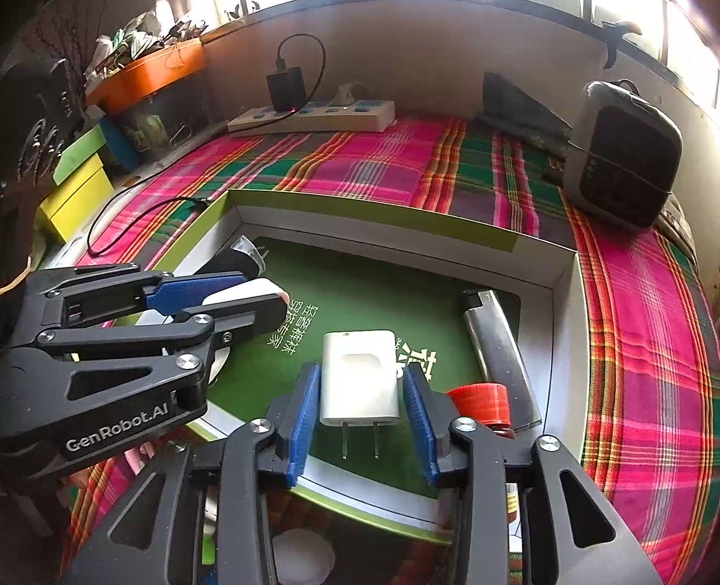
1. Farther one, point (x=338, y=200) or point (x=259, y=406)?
Farther: point (x=338, y=200)
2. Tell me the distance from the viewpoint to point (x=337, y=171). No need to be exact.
I'd say 10 inches.
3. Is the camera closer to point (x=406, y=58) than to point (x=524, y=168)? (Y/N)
N.
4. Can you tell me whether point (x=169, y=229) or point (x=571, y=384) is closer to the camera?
point (x=571, y=384)
